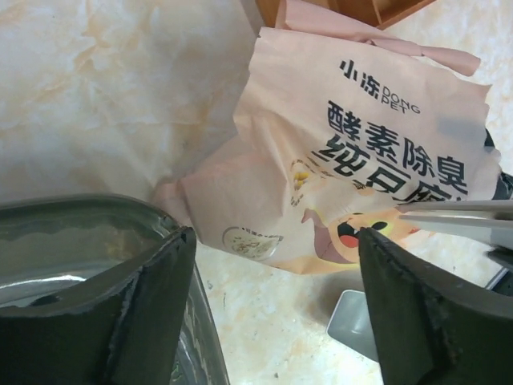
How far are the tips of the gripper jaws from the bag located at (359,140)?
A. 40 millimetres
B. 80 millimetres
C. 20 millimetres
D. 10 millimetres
B

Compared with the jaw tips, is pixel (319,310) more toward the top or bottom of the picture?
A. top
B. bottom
B

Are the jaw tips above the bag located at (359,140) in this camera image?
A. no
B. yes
A

